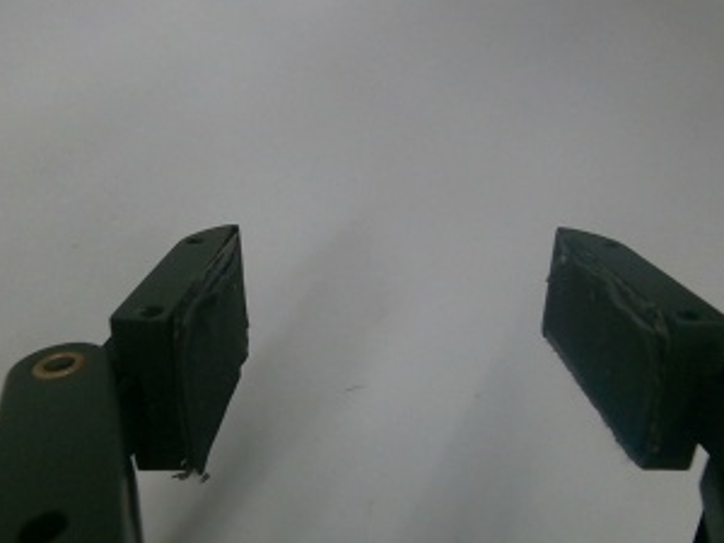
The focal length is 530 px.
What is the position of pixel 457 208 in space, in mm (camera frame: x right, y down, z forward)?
(33, -22, 181)

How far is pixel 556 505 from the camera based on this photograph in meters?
0.15

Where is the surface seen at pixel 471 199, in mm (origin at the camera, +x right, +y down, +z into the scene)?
(38, -25, 184)

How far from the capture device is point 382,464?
5.57 inches

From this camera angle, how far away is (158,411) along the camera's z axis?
0.256ft

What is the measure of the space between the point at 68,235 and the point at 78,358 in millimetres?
83

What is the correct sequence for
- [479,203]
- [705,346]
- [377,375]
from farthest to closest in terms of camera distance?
1. [479,203]
2. [377,375]
3. [705,346]

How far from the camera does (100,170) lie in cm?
15.5

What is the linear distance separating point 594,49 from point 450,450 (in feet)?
0.62

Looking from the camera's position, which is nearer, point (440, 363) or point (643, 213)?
point (440, 363)

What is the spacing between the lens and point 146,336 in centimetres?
7.5

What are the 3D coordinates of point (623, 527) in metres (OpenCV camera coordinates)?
(0.076, 0.075, 0.151)

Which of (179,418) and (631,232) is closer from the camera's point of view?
(179,418)

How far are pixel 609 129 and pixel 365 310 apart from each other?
0.444 ft

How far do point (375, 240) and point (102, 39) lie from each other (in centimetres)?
11.2

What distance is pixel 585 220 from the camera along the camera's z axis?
192mm

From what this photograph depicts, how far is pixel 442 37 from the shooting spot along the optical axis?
0.694 feet

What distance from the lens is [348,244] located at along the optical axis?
0.541ft

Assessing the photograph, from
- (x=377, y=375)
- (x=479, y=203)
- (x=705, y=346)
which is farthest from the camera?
(x=479, y=203)

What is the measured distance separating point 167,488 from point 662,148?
0.729ft

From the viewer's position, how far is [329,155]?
17.6 cm

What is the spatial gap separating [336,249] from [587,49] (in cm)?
15.8
